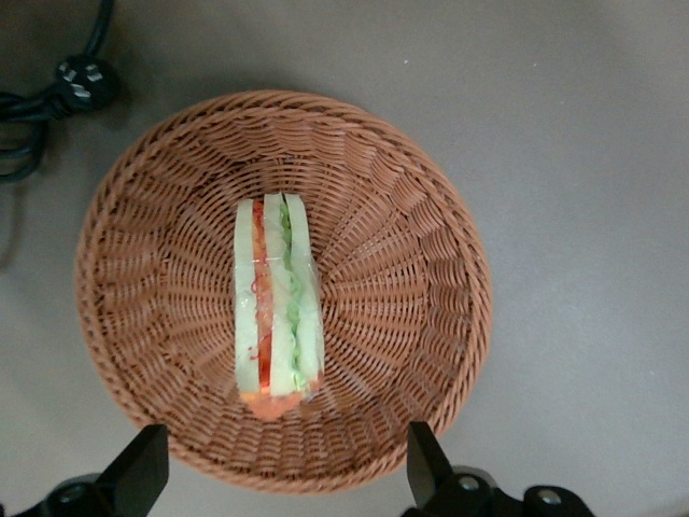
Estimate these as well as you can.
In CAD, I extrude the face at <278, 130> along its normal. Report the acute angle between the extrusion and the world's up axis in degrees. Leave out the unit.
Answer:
59
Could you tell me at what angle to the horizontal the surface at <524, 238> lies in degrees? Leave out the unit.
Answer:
0
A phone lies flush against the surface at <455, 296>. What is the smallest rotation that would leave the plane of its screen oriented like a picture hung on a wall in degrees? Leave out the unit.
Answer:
27
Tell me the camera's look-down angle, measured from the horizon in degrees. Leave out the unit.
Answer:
78
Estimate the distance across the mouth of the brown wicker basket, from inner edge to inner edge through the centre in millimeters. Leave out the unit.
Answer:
267
